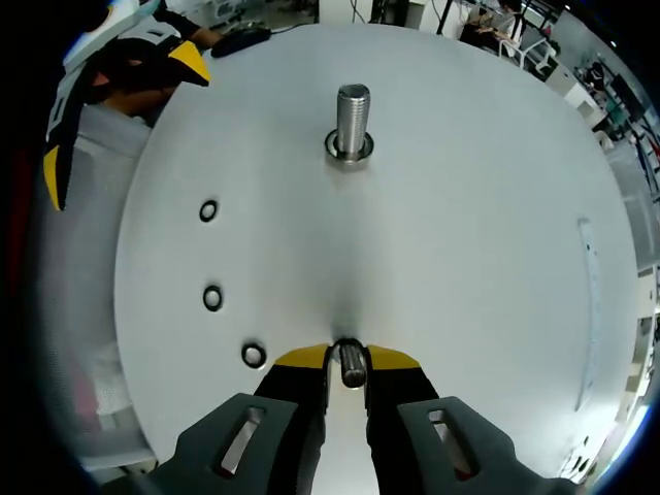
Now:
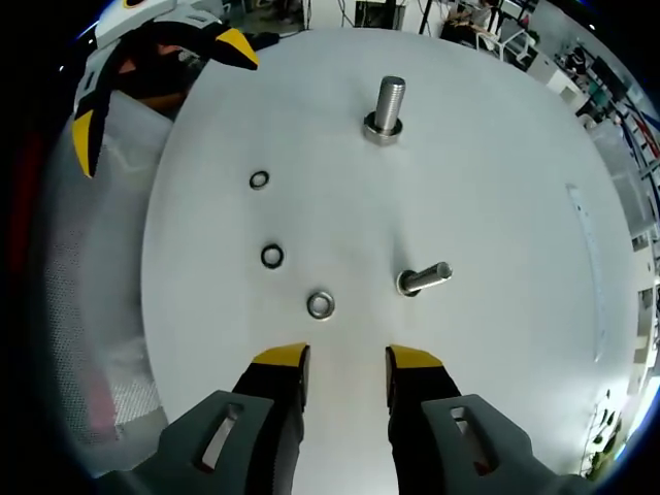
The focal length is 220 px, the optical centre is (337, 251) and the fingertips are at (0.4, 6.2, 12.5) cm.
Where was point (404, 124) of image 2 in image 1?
[375, 143]
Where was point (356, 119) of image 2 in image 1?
[319, 138]
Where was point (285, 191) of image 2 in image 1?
[233, 223]
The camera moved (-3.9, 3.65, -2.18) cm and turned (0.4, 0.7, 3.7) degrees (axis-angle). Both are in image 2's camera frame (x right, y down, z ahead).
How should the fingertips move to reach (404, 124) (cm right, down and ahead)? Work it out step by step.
In image 1: (375, 143)
Lens distortion: too large to triangulate
Depth ~ 19.0 cm
Right of the camera ~ 6.9 cm
Down from the camera ~ -13.0 cm
Offset = (right, down, depth) - fingertips = (6.9, -13.0, 19.0) - (0.4, 6.2, 12.5) = (6.5, -19.2, 6.5) cm
Between the fingers? no
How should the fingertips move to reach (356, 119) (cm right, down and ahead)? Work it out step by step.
In image 1: (319, 138)
Lens distortion: too large to triangulate
Depth ~ 19.1 cm
Right of the camera ~ 1.9 cm
Down from the camera ~ -13.3 cm
Offset = (right, down, depth) - fingertips = (1.9, -13.3, 19.1) - (0.4, 6.2, 12.5) = (1.5, -19.5, 6.6) cm
Between the fingers? no
